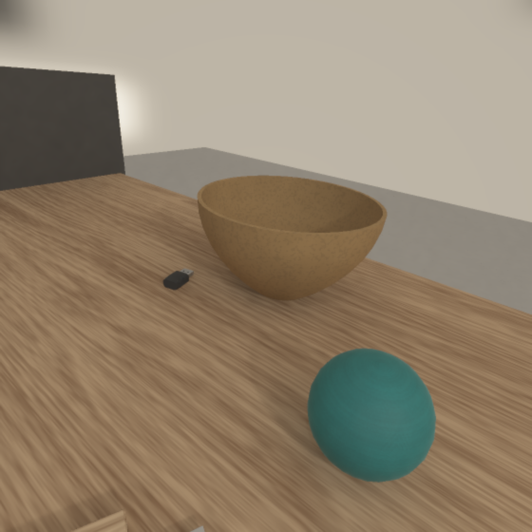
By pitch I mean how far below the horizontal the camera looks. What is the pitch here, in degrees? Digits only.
28

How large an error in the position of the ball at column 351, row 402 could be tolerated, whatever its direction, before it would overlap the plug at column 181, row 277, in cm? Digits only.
18.2

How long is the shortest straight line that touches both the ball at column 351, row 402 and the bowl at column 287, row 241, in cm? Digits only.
8.0

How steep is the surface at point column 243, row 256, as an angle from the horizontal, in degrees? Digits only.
70

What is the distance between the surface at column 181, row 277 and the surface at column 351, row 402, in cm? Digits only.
22.7

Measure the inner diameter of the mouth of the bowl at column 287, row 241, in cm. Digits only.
16.7

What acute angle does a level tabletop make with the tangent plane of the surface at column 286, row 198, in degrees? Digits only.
74

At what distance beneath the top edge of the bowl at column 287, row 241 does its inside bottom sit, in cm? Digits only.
8.7

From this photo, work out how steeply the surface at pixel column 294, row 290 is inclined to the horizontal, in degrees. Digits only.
51

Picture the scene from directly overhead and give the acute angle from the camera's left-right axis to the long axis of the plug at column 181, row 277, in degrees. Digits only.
66

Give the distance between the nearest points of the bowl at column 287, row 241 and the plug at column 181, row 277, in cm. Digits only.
4.0

